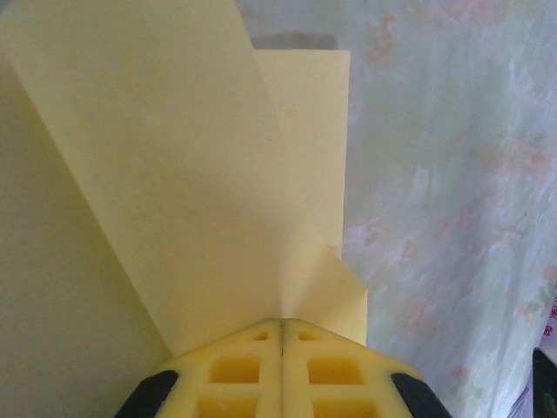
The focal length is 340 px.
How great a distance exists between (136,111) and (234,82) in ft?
0.065

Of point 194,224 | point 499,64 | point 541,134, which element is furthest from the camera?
point 541,134

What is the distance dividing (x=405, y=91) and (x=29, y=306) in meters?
0.109

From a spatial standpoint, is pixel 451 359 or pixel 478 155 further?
pixel 451 359

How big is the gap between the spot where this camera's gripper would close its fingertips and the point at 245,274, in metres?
0.023

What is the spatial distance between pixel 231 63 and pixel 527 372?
62.8cm

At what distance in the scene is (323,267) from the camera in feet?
0.319

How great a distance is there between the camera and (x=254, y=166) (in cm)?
7.3

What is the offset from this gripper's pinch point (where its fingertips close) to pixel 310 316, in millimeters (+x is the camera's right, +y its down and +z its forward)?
(8, 1, 3)

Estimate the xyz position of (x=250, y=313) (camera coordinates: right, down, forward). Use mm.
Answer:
(-7, 25, 83)

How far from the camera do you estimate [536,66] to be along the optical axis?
18.5 centimetres

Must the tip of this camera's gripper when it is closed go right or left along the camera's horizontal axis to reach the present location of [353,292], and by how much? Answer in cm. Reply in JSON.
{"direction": "right", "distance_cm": 2.4}

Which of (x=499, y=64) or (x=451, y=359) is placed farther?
(x=451, y=359)

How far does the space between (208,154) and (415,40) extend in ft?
0.259

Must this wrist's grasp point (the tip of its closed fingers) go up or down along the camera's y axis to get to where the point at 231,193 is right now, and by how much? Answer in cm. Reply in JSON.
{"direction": "up", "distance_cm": 3.3}

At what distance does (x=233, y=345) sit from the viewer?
7.5 centimetres

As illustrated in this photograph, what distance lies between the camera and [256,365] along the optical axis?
7.1 centimetres

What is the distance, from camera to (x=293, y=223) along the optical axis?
0.085 m

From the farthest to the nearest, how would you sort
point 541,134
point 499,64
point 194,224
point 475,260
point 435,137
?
1. point 541,134
2. point 475,260
3. point 499,64
4. point 435,137
5. point 194,224

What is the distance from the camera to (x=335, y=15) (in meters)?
0.080

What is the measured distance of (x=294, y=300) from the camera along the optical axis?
0.092 m

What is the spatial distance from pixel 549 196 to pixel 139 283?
1.137 ft

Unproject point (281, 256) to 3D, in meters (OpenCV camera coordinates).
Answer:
(0.001, 0.012, 0.085)

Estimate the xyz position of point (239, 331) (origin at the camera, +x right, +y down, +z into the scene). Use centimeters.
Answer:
(-0.9, 3.0, 8.2)

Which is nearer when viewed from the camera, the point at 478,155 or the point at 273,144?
the point at 273,144

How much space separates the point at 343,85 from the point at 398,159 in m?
0.039

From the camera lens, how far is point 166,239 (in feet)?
0.211
